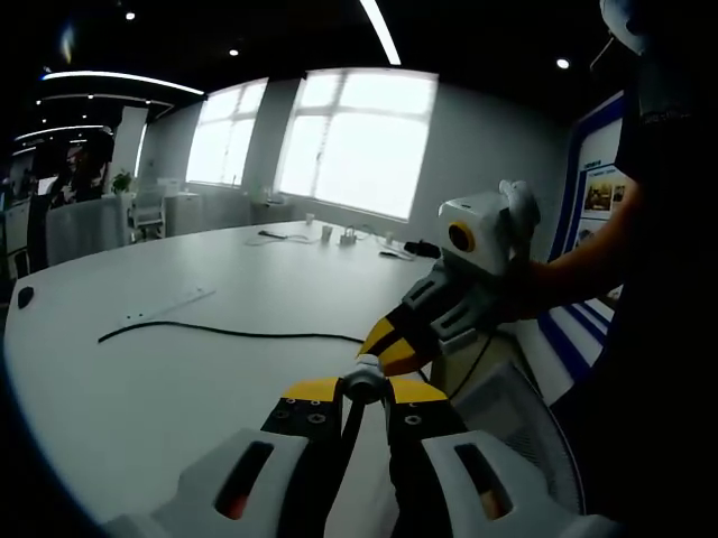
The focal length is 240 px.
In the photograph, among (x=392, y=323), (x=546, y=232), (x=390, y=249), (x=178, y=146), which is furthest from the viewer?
(x=178, y=146)

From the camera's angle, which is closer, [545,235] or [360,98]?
[545,235]

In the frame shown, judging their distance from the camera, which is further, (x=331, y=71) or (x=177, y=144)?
(x=177, y=144)

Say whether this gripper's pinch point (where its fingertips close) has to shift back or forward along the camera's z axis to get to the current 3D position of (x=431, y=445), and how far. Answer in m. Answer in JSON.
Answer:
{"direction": "back", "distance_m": 0.062}

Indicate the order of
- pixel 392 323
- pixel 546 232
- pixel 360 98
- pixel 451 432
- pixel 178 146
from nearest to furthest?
pixel 451 432 < pixel 392 323 < pixel 546 232 < pixel 360 98 < pixel 178 146

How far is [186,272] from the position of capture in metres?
0.609

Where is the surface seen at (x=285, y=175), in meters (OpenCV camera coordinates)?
(-1.038, -1.286, 2.887)

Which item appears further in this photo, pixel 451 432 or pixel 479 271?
pixel 479 271

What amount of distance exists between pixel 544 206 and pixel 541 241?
355mm

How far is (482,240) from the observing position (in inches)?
6.22

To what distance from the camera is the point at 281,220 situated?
107.35 inches

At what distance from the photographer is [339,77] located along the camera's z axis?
7.644ft

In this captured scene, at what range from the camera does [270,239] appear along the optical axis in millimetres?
1223

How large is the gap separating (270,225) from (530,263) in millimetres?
1621

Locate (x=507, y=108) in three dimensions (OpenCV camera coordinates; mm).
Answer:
(1516, -1708, 1696)

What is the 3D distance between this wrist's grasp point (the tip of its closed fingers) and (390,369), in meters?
0.068

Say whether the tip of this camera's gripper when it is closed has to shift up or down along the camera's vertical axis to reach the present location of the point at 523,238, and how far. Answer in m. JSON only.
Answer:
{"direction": "up", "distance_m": 0.084}

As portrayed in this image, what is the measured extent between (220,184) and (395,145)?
2.943m

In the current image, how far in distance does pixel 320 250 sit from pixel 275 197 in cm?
199.6

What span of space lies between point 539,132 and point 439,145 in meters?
1.150

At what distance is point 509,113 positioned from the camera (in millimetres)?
1705

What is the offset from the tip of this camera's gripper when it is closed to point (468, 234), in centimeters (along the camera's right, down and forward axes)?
(7.7, -8.6, 5.2)

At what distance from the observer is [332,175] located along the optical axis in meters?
2.644

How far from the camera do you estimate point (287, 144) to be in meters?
2.767

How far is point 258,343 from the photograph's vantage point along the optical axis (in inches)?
16.92

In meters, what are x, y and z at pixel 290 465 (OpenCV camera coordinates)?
(-0.019, 0.051, 0.044)

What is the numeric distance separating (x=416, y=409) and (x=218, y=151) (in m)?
4.605
